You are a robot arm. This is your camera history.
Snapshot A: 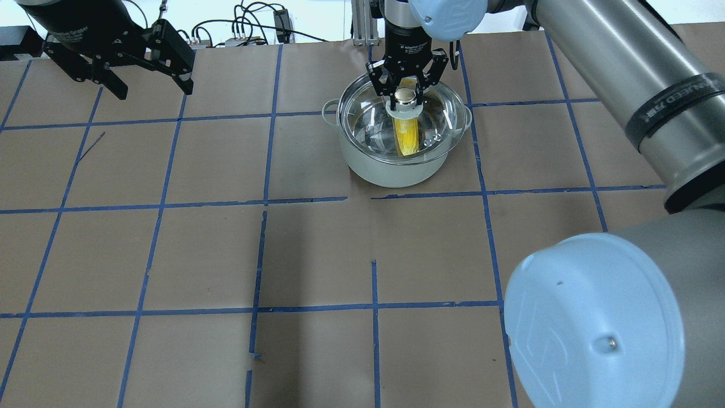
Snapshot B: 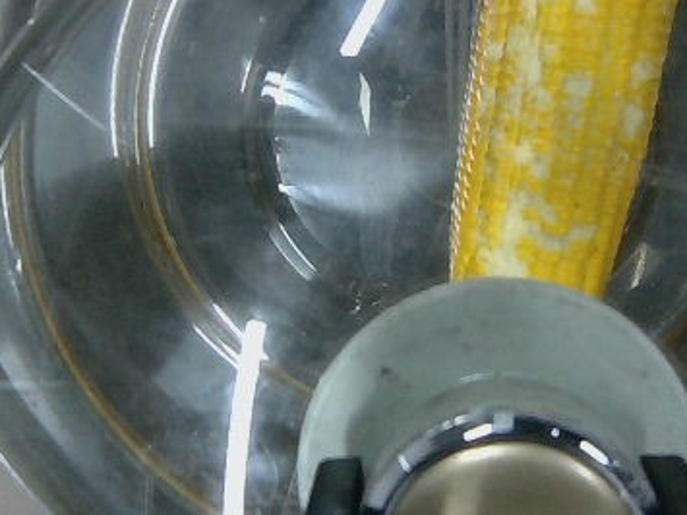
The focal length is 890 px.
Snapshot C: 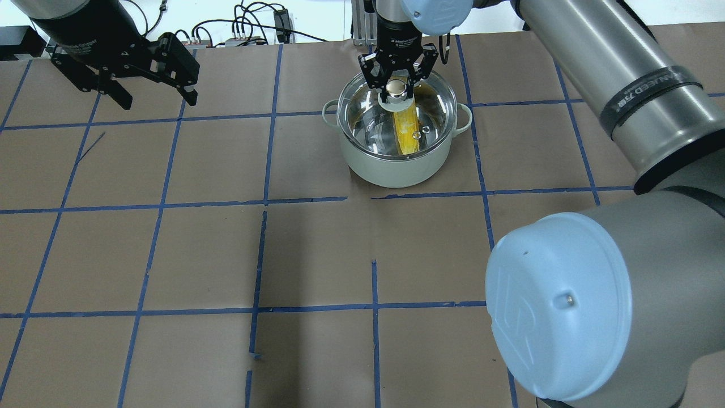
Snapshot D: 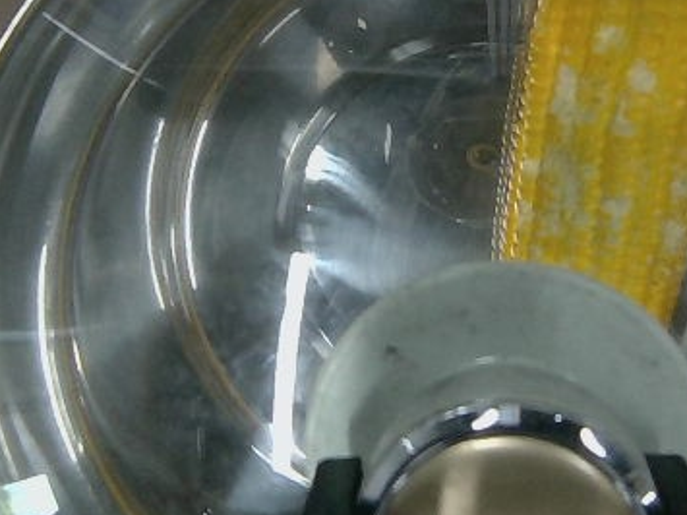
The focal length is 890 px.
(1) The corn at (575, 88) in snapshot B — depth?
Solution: ~0.217m
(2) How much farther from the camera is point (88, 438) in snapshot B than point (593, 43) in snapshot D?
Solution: 0.033m
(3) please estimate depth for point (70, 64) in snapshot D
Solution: ~0.200m
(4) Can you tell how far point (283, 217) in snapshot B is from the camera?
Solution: ~0.295m
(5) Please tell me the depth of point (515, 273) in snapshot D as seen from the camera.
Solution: ~0.162m
